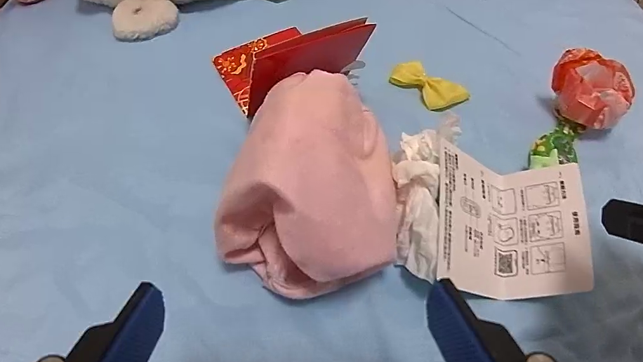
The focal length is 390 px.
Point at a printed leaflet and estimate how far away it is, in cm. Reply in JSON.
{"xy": [521, 229], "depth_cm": 22.4}
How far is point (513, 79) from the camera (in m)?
0.32
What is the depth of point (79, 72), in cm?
35.1
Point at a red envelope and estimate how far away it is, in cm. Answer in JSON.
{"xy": [292, 65], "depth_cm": 24.6}
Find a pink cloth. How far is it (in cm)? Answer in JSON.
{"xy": [311, 185], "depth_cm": 17.4}
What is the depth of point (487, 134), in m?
0.29
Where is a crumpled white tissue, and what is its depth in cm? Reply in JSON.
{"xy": [419, 185], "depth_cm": 21.3}
